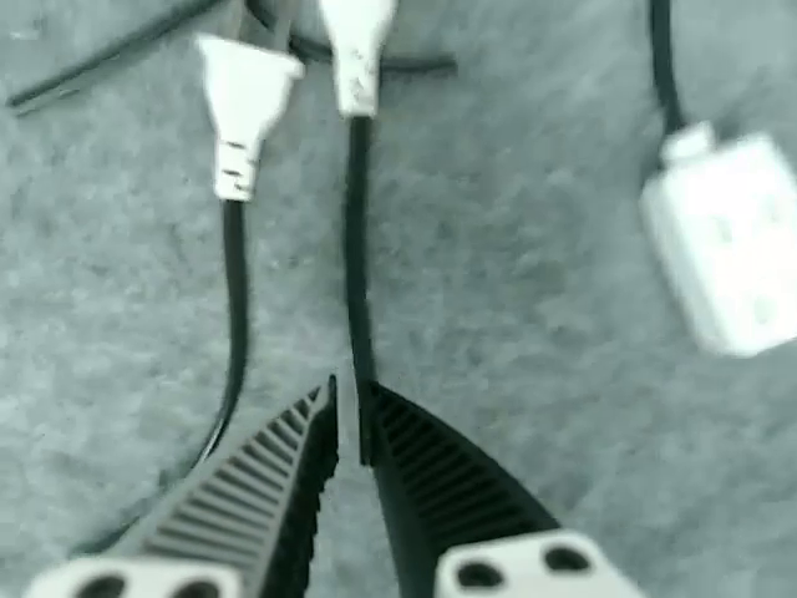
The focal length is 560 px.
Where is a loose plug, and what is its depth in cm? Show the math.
Position in the image: (245, 107)
Edge pixels: (214, 191), (252, 45)
Size in the image = √((252 - 214)² + (191 - 45)²) = 151 px
Actual size ≈ 3.2 cm
Depth = focal length × actual size / size in the image = 560 × 3.2 / 151 = 11.9 cm
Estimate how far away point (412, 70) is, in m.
0.122
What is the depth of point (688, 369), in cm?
13.7
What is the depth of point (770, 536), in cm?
14.7
